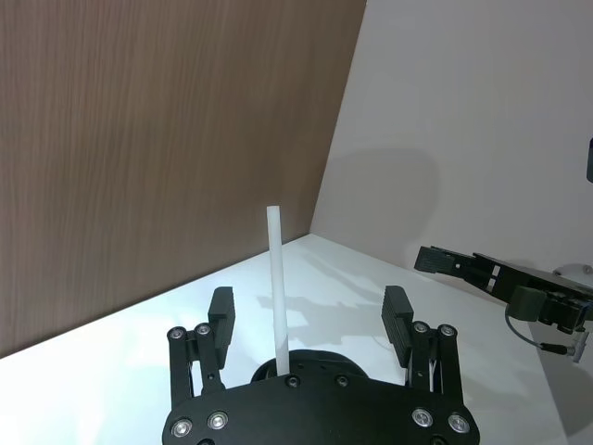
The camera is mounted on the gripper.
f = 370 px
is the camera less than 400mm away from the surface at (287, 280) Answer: No
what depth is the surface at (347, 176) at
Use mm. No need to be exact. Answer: 858
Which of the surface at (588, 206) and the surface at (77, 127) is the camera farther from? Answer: surface at (588, 206)
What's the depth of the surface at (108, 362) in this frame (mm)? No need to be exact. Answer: 349
